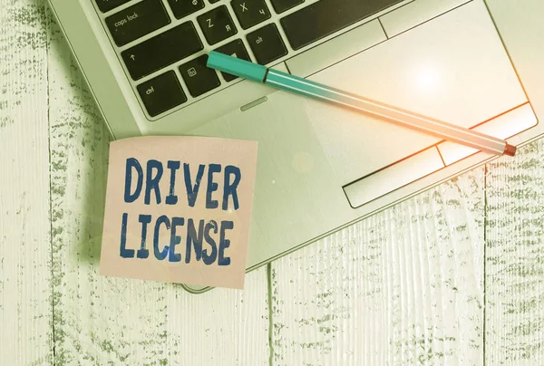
[INFO] the teal pen cap grip opening: 0.9 cm
[INFO] distance from camera to the ctrl key seen at [161, 93]: 40.4 cm
[INFO] the laptop key seen at [161, 50] maximum length: 4.1 cm
[INFO] the pen depth from viewpoint: 41.5 cm
[INFO] estimated width of the ctrl key seen at [161, 93]: 2.2 cm
